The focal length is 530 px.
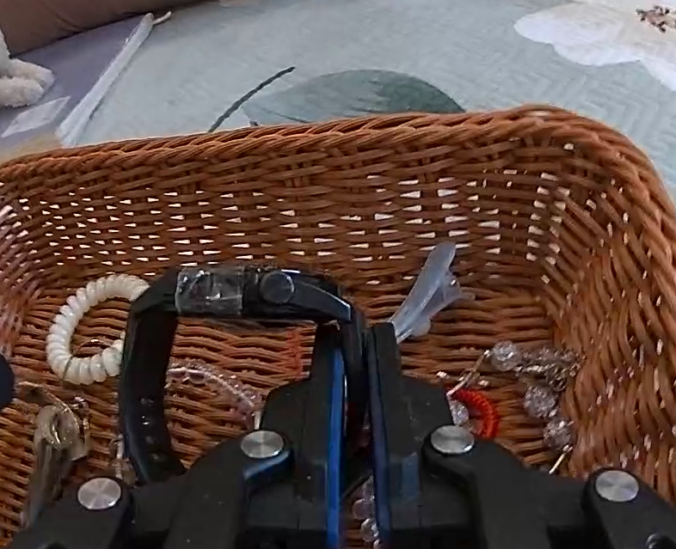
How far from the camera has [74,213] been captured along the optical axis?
0.213 metres

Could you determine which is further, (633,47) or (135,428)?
(633,47)

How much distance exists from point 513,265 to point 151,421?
129 millimetres

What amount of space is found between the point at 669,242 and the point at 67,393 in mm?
216

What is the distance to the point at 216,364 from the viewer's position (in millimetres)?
188

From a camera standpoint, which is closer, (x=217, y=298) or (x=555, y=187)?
(x=217, y=298)

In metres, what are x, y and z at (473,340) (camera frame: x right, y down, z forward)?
(0.046, 0.023, 0.175)

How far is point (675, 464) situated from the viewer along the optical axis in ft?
0.315

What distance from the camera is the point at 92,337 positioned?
0.205 m

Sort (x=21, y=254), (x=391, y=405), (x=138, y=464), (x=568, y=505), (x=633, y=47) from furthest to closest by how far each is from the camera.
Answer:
(x=633, y=47) > (x=21, y=254) > (x=138, y=464) > (x=391, y=405) > (x=568, y=505)

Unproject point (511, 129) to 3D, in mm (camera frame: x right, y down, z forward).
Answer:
(56, -46, 159)

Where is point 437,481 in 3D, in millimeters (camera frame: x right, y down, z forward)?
(15, 33, 79)

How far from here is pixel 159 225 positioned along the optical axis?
205 millimetres

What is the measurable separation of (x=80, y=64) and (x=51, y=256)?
0.791ft

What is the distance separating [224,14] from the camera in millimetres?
406

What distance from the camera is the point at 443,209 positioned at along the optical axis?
17.8 centimetres

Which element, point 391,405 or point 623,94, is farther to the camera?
point 623,94

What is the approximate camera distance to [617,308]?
0.443ft

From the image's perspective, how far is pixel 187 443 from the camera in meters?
0.167

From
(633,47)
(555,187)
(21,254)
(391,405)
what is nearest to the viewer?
(391,405)

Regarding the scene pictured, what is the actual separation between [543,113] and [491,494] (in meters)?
0.130

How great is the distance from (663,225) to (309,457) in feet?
0.360

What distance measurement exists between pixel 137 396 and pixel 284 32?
1.037 feet
